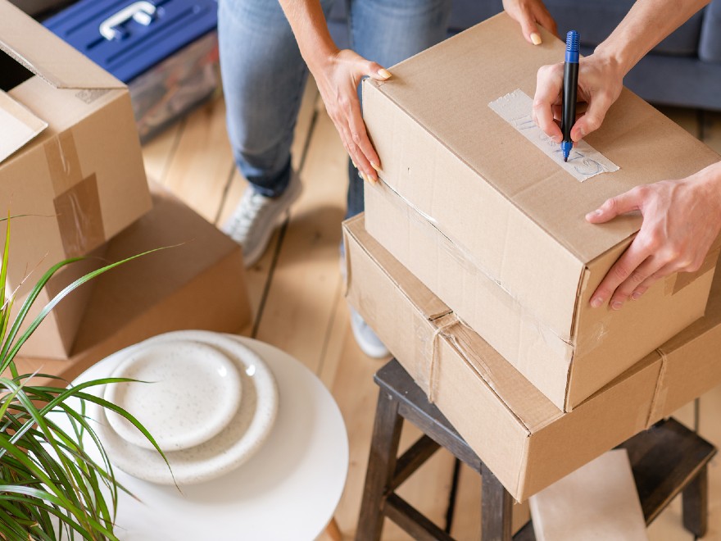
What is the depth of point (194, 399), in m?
1.181
